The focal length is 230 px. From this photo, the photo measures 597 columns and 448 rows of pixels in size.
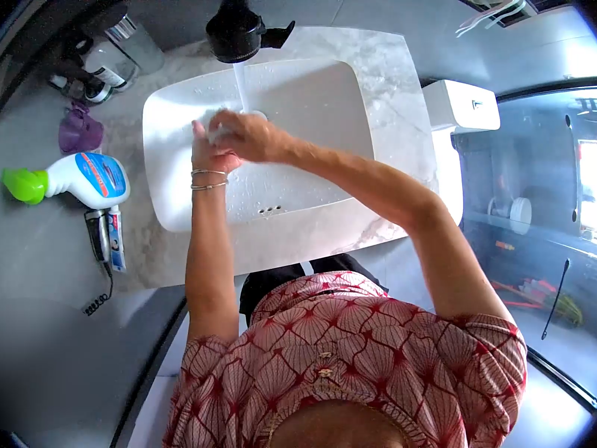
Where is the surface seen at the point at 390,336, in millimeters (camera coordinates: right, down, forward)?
(84, 102, 180)

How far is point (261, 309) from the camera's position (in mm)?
400

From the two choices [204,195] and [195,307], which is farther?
[204,195]

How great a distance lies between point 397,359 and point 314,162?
0.233 meters

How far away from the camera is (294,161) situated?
0.924 feet

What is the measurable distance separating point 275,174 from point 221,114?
0.777 feet

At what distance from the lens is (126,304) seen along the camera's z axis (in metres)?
0.390

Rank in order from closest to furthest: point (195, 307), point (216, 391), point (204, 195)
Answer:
1. point (216, 391)
2. point (195, 307)
3. point (204, 195)

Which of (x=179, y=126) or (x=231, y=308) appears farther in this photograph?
(x=179, y=126)

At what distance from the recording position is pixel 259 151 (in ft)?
0.909

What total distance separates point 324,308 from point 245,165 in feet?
1.263

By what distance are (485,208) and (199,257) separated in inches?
86.05

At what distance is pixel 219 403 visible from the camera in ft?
0.478

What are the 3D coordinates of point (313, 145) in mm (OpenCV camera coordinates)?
(18, -98, 276)

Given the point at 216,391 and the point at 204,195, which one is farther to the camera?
the point at 204,195

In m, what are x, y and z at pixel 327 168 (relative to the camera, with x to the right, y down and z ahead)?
(0.037, -0.069, 0.280)

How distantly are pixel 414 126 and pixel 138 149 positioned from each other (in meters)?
0.592

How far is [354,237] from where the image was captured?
45.4 cm

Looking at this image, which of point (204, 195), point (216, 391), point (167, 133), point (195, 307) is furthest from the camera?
point (167, 133)

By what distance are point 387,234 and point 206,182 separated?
14.36 inches

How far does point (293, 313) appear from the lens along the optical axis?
267 mm

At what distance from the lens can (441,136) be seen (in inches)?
40.88

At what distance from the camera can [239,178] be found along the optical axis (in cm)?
50.0
